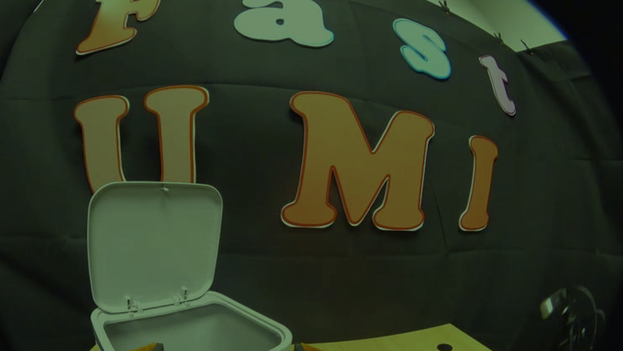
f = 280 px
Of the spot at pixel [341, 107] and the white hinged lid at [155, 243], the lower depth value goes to the white hinged lid at [155, 243].
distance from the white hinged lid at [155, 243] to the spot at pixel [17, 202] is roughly 46.8 cm
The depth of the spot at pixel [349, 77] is 61.2 cm.
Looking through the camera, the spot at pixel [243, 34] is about 55.7 cm away.
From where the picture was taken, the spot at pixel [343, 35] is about 62.6 cm away.
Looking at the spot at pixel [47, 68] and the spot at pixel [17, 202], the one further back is the spot at pixel [47, 68].
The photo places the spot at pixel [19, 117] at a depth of 35.7 cm.
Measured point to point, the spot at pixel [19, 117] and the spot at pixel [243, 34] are 60.7 cm apart.
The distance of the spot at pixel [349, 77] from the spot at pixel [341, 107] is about 10.8 cm.
